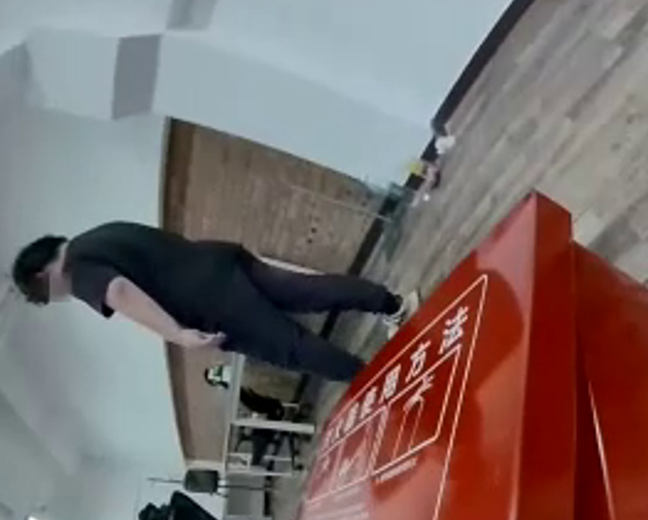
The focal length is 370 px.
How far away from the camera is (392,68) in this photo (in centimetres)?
193.0

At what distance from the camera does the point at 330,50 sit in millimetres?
1932

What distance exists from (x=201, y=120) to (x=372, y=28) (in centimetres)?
93.1

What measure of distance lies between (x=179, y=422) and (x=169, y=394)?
2.685ft

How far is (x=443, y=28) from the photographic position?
175.4 centimetres

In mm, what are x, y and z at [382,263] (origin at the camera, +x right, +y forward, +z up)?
(351, 2383, -17)

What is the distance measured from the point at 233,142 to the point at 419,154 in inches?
41.52

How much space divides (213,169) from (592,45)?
2066 mm

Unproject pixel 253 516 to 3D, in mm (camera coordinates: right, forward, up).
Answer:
(-1315, 4973, -3585)

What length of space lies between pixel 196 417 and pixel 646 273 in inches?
190.98

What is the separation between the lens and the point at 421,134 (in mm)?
1951

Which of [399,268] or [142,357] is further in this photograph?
[142,357]

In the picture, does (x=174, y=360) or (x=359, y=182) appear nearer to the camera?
(x=359, y=182)

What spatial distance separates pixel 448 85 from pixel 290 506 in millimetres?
3916

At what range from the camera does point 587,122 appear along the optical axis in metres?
0.891

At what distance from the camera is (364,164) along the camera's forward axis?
2.112m

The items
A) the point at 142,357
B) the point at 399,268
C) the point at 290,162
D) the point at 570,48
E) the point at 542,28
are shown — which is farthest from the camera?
the point at 142,357

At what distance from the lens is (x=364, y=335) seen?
2.286m

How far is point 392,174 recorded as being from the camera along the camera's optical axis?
2119 millimetres

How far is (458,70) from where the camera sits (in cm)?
186.4

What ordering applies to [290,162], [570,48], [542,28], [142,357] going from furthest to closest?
[142,357] > [290,162] > [542,28] > [570,48]

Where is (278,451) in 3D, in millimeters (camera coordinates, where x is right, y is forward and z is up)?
(-591, 3784, -1944)

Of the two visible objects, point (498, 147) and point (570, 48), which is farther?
point (498, 147)
